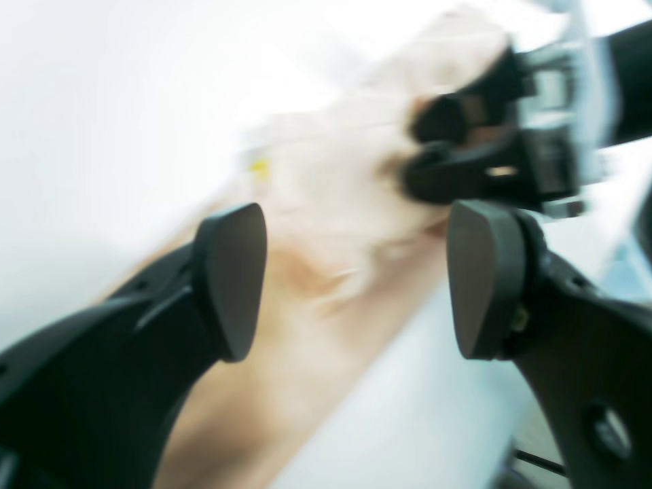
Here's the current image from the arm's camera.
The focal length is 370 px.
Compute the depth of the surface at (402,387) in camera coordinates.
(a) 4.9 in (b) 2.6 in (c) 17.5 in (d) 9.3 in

d

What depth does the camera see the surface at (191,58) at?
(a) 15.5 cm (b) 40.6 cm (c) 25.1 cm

c

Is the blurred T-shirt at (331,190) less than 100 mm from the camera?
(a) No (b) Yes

a

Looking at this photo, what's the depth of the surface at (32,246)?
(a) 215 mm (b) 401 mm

a

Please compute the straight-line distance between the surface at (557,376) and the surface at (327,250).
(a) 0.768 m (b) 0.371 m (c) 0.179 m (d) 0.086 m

c

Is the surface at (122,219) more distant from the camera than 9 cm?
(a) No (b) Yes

b

